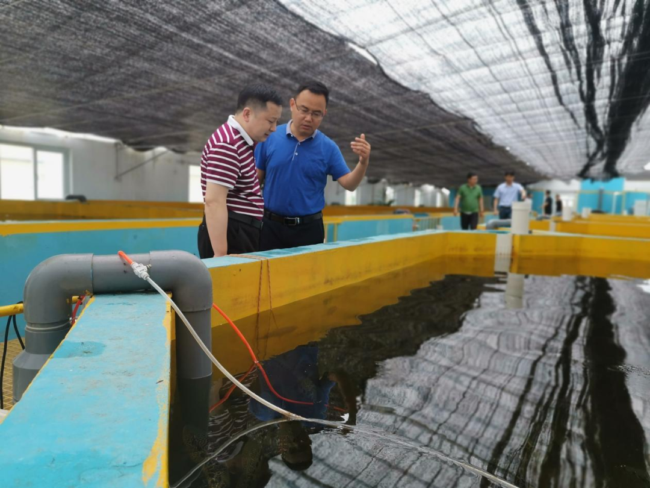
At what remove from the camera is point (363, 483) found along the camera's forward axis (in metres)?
1.26

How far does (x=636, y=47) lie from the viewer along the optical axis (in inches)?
212

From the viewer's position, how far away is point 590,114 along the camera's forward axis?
8789 mm

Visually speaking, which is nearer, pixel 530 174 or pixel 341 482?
pixel 341 482

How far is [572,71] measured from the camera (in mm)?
6285

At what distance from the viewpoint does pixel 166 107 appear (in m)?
9.02

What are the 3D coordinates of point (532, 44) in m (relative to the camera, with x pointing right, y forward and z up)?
(2.76, 5.41, 2.64)

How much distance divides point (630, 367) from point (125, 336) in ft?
8.39

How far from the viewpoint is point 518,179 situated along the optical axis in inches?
1006

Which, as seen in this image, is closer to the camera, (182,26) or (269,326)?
(269,326)

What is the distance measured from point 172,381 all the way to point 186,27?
4809 millimetres

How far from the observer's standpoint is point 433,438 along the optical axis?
4.96 ft

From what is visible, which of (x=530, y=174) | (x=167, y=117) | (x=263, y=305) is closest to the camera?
(x=263, y=305)

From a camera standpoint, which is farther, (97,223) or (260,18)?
(260,18)

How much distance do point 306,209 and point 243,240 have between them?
0.63m

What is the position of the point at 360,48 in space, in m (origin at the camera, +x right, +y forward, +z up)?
(0.50, 5.73, 2.75)

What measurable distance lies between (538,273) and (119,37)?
20.5ft

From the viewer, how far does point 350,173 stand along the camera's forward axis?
2945mm

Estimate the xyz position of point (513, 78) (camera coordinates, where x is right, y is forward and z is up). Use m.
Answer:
(3.08, 6.65, 2.70)

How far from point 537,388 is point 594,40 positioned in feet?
17.2

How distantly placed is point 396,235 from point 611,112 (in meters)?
6.91

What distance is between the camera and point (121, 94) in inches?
316

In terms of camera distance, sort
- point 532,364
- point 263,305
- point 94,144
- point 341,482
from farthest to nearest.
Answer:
1. point 94,144
2. point 263,305
3. point 532,364
4. point 341,482
